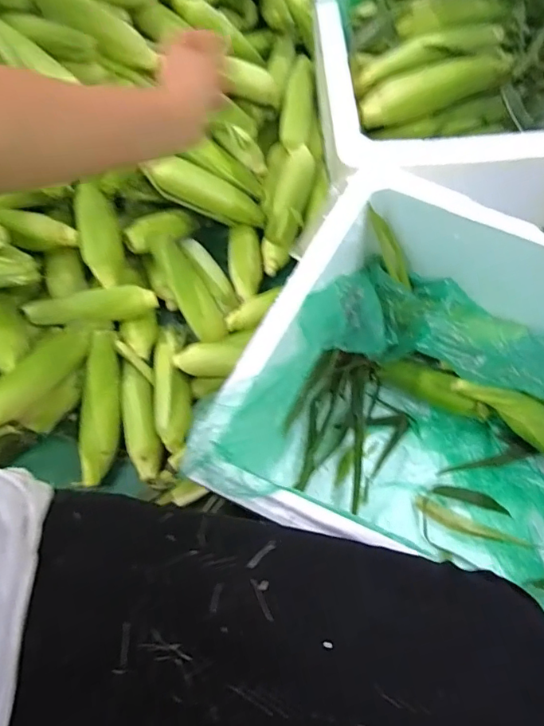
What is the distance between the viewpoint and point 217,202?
0.91 meters

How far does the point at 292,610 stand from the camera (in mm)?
308

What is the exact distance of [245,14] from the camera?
3.626 feet

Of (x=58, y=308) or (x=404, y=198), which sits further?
(x=58, y=308)

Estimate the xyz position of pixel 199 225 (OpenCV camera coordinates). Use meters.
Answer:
(-0.127, -0.267, 0.986)

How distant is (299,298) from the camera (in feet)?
1.81

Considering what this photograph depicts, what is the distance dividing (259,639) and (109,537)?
0.504 ft

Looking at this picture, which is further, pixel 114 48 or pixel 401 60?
pixel 114 48

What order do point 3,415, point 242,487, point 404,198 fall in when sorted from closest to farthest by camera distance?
point 242,487
point 404,198
point 3,415

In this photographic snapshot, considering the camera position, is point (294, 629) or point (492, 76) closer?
point (294, 629)

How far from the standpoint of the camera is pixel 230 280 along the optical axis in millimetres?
926

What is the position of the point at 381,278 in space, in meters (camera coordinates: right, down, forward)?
(0.169, -0.123, 0.687)

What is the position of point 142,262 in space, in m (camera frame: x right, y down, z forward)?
(-0.229, -0.187, 0.963)

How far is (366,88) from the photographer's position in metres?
0.72

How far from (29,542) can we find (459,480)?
1.830 ft

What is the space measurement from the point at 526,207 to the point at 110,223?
69.1cm

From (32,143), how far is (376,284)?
0.44 m

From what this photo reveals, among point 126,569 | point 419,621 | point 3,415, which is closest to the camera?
point 419,621

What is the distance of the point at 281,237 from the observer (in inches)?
34.87

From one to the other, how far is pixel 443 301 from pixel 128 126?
0.45 m

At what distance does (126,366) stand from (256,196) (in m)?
0.41

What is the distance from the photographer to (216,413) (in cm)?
50.7

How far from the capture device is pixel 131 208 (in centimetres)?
93.8
